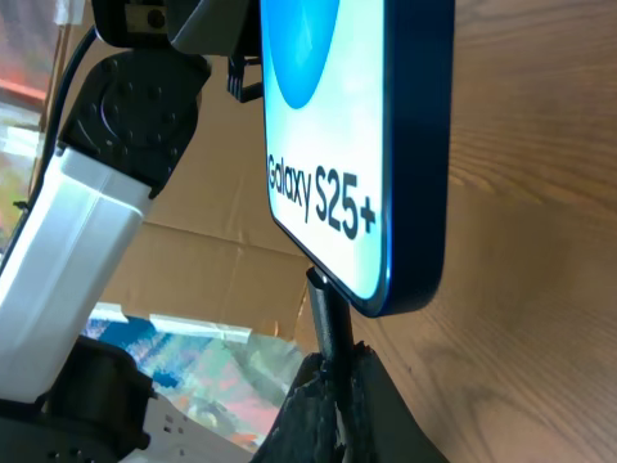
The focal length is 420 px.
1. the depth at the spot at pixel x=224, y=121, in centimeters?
~91.3 cm
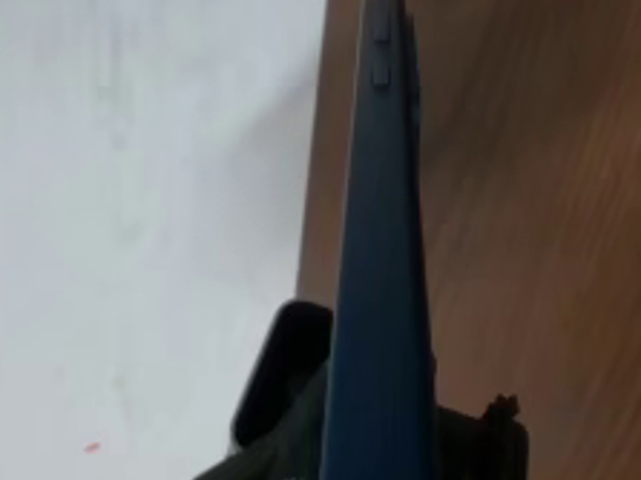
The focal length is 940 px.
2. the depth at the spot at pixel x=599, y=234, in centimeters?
~46.3 cm
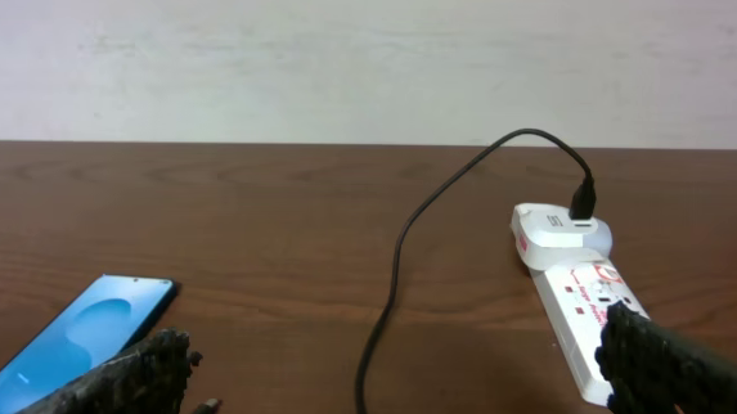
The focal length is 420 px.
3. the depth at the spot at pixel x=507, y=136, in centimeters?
~58.9 cm
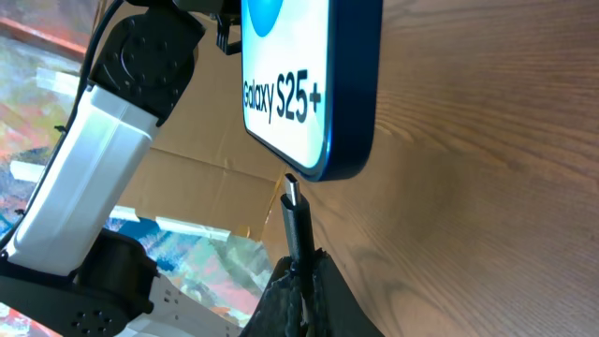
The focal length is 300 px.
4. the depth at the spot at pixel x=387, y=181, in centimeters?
~51.9 cm
